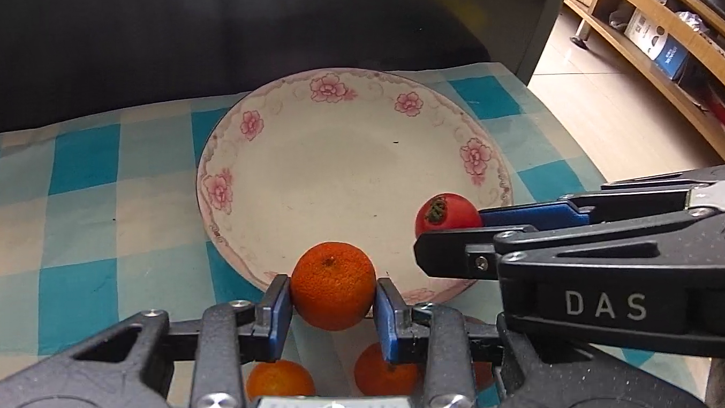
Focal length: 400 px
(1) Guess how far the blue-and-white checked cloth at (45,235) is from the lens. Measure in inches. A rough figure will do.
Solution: Estimated at 8 inches.
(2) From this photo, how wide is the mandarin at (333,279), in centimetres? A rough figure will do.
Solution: Probably around 3 centimetres.
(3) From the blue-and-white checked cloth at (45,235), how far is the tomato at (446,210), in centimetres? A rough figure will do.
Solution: I get 24 centimetres.
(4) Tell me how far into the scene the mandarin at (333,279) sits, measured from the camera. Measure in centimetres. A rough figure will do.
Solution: 14 centimetres or so.
